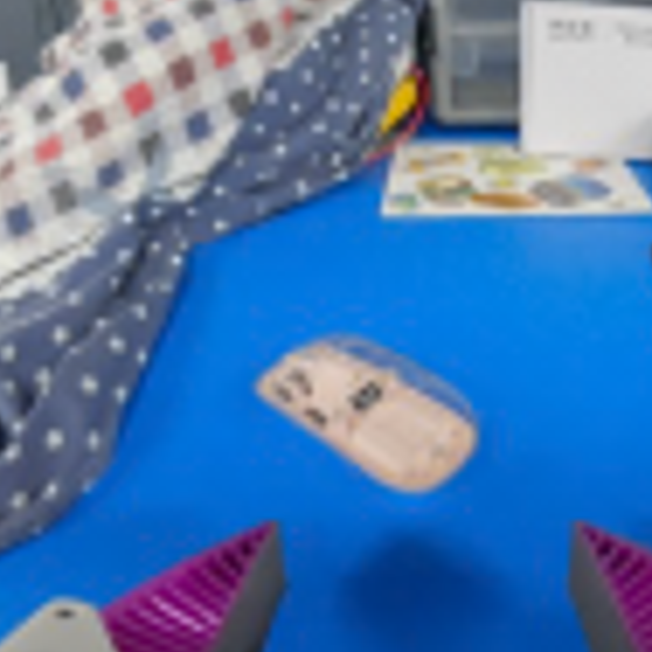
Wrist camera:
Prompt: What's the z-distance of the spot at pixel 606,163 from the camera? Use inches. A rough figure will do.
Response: 19

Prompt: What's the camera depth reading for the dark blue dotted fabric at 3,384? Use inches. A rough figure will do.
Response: 11

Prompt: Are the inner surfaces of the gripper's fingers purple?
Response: Yes, they're purple.

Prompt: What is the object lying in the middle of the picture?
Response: It looks like a pinkish-beige computer mouse, seen from its underside.

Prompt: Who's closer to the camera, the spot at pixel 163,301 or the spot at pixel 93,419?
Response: spot at pixel 93,419

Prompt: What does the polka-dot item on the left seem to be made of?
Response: Cloth or fabric

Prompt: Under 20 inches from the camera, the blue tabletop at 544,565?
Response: Yes

